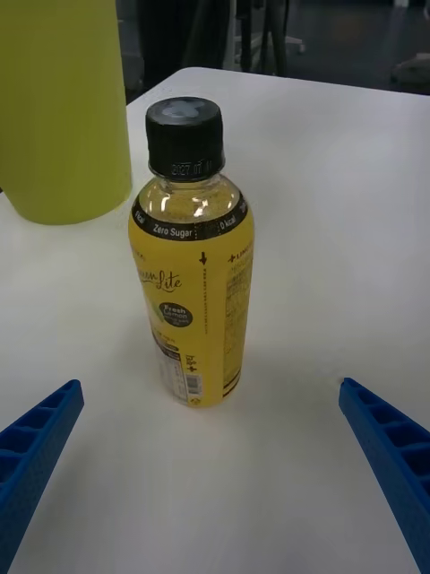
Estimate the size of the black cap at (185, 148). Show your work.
Actual size: about 3.3 cm
Edge pixels: (182, 97), (187, 180)
Size in the image = sqrt((187 - 182)^2 + (180 - 97)^2) = 83 px
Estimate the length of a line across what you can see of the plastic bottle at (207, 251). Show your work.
Actual size: about 5.7 cm
Edge pixels: (133, 251), (253, 251)
Size in the image = 253 - 133 = 120 px
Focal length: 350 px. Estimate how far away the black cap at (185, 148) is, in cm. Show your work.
Depth = focal length * actual size / size in the image = 350 * 3.3 / 83 = 13.9 cm
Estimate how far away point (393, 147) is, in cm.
55.1
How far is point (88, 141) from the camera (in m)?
0.363
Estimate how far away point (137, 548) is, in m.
0.210
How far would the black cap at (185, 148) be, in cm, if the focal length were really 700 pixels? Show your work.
Depth = focal length * actual size / size in the image = 700 * 3.3 / 83 = 27.8 cm
